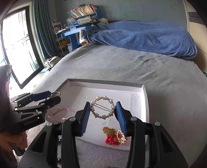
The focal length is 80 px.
Estimate the camera's range to the blue blanket located at (142, 37). In inches, please. Answer: Roughly 23.7 inches
What's the distance to the surface at (105, 71) from the camera position? In inches, please. Answer: Roughly 15.0 inches
Depth-wise, which is further back, the surface at (39, 63) or the surface at (69, 136)? Answer: The surface at (39, 63)
Tell me the distance from the viewpoint to the surface at (47, 52). In inches, please. Answer: Roughly 55.7 inches
In terms of distance to the camera, which is greater: the surface at (156, 102) or the surface at (127, 74)? Answer: The surface at (127, 74)
How far from the camera would you say the surface at (36, 60) is? In inches, please. Answer: Roughly 55.0 inches
